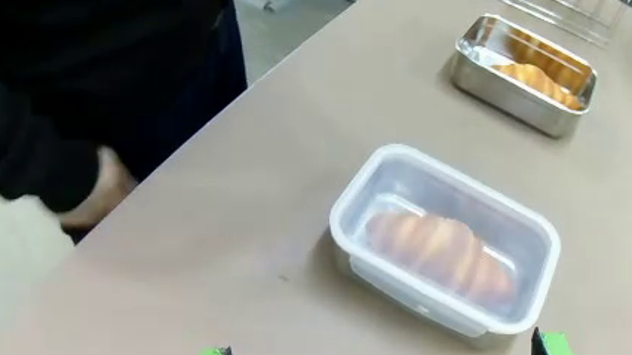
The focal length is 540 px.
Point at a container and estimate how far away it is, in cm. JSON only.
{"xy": [399, 180], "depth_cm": 50.4}
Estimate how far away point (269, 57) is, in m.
2.066
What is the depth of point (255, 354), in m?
0.410
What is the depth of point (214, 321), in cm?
42.0
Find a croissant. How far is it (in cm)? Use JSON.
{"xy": [433, 245], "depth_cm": 46.0}
